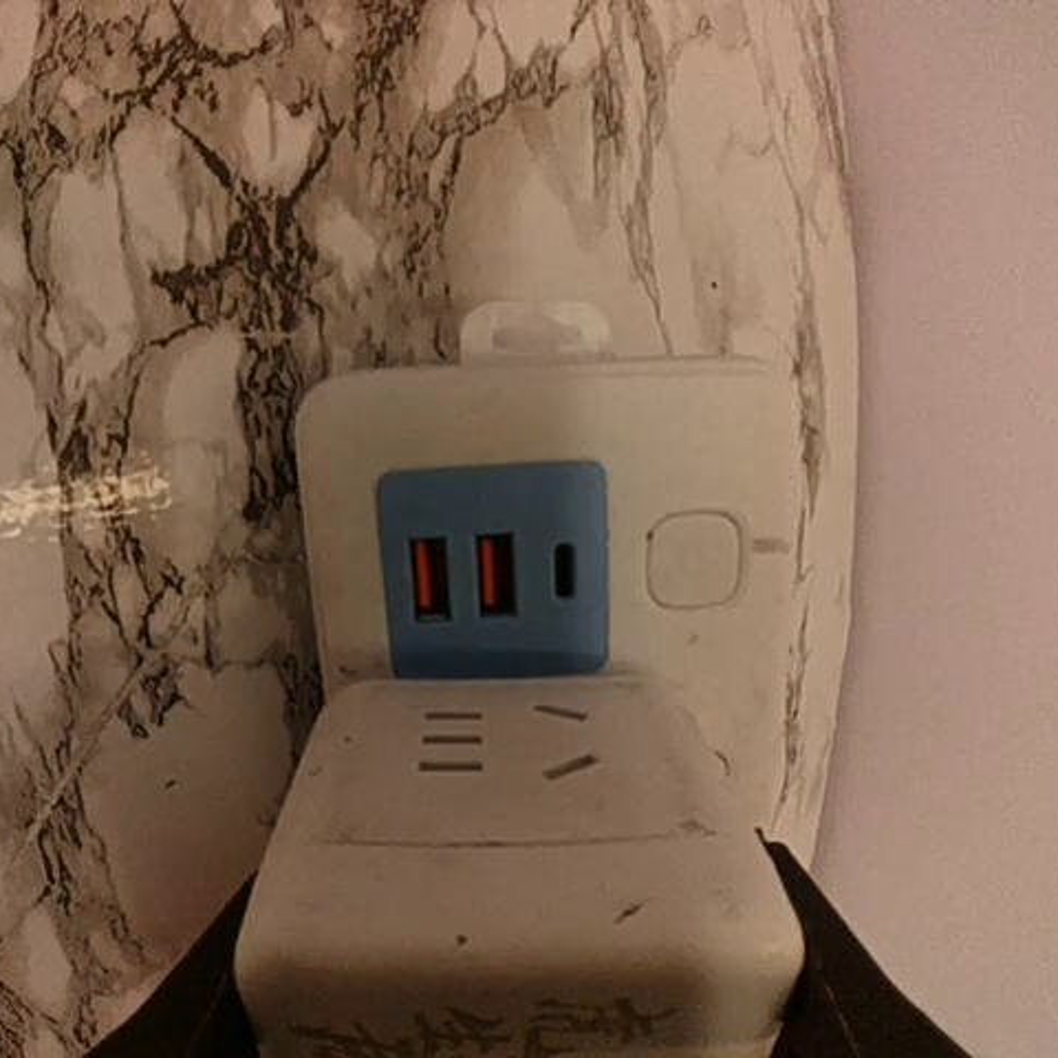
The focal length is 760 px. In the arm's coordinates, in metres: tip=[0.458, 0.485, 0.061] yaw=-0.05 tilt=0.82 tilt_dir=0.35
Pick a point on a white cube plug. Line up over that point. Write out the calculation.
White cube plug: pixel (508, 862)
Going straight down, the gripper lands at: (275, 766)
Gap right in the image ≈ -0.013 m (measured parallel to the ground, though from here the point appears right of the landing spot)
Gap up in the image ≈ 0.021 m (measured parallel to the ground, though from here the point appears below the landing spot)
Image right, in the arm's axes = (cos(yaw), sin(yaw)) = (cos(-0.05), sin(-0.05)) = (0.999, -0.050)
Image up, in the arm's axes = (-sin(yaw), cos(yaw)) = (0.050, 0.999)
Move = gap right × image right + gap up × image up = -0.013 × (0.999, -0.050) + 0.021 × (0.050, 0.999) = (-0.012, 0.022) m
New position = tip + move = (0.458, 0.485) + (-0.012, 0.022) = (0.446, 0.507) m
Length of the move = √((-0.012)² + 0.022²) = 0.025 m
Lined up to begin with (within 0.02 m)? 0.025 ≥ 0.02, so no
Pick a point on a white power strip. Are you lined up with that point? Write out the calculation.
White power strip: pixel (706, 441)
Going straight down, the gripper lands at: (275, 766)
Gap right in the image ≈ 0.036 m
Gap up in the image ≈ 0.060 m
Image right, in the arm's axes = (cos(yaw), sin(yaw)) = (cos(-0.05), sin(-0.05)) = (0.999, -0.050)
Image up, in the arm's axes = (-sin(yaw), cos(yaw)) = (0.050, 0.999)
Move = gap right × image right + gap up × image up = 0.036 × (0.999, -0.050) + 0.060 × (0.050, 0.999) = (0.039, 0.058) m
New position = tip + move = (0.458, 0.485) + (0.039, 0.058) = (0.497, 0.543) m
Length of the move = √(0.039² + 0.058²) = 0.070 m
Lined up (within 0.02 m)? 0.070 ≥ 0.02, so no
